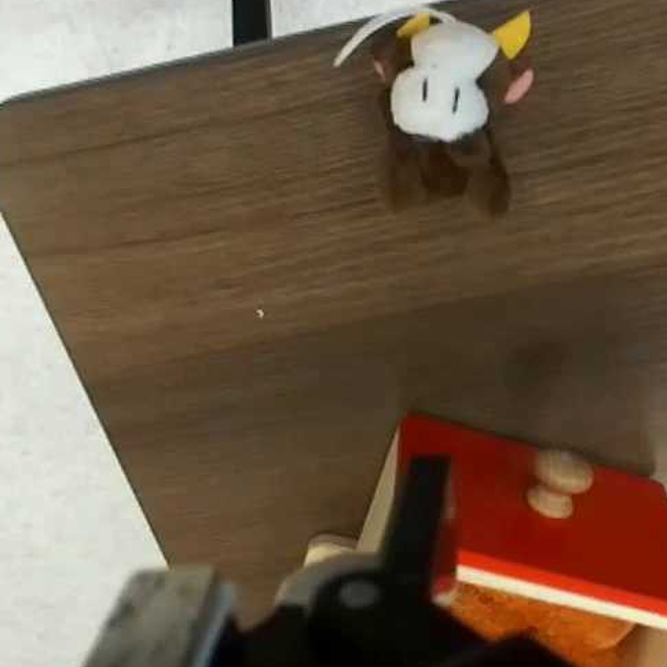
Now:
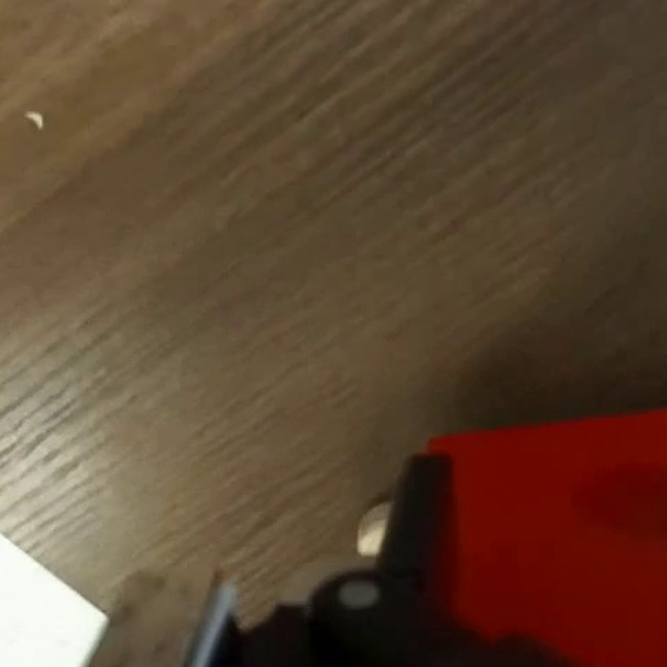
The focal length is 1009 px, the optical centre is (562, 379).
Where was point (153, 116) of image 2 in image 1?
[313, 331]
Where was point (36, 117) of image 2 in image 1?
[260, 312]
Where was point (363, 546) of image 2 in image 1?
[311, 551]
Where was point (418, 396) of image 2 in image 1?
[372, 490]
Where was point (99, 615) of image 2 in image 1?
[151, 535]
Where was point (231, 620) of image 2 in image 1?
on the gripper
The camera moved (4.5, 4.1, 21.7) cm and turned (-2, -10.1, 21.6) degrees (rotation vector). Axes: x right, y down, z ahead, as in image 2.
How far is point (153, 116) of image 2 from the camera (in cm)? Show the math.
Same point in image 1: (313, 331)
Lens distortion: small
Corrected for the turn = (313, 331) rotated by (2, 10.1, -21.6) degrees = (485, 358)
Parallax in x = 485 - 153 = 332 px
Pixels from centre = 485 - 562 = -77 px
Depth = (focal length · move right - pixels from centre · move ahead) / parallax = (1009 · 4.5 - (-77) · 21.7) / 332 = (4540.5 - (-1670.9)) / 332 = 6211.4 / 332 = 18.7 cm
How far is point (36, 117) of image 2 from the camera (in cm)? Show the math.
Same point in image 1: (260, 312)
Lens distortion: small
Corrected for the turn = (260, 312) rotated by (2, 10.1, -21.6) degrees = (432, 360)
Parallax in x = 432 - 36 = 396 px
Pixels from centre = 432 - 562 = -130 px
Depth = (focal length · move right - pixels from centre · move ahead) / parallax = (1009 · 4.5 - (-130) · 21.7) / 396 = (4540.5 - (-2821)) / 396 = 7361.5 / 396 = 18.6 cm
